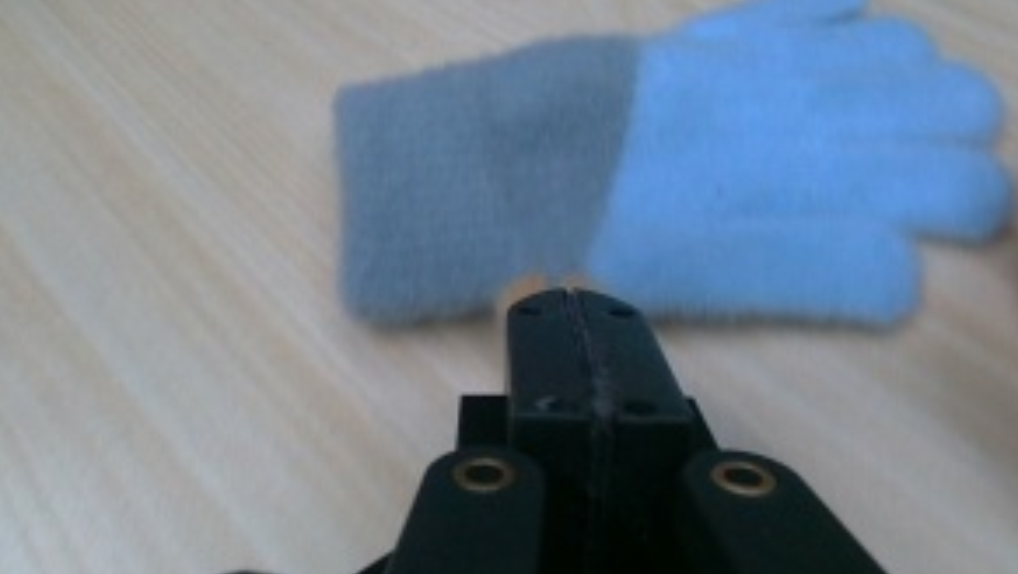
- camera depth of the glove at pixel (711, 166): 0.154 m.
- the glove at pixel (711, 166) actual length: 0.134 m.
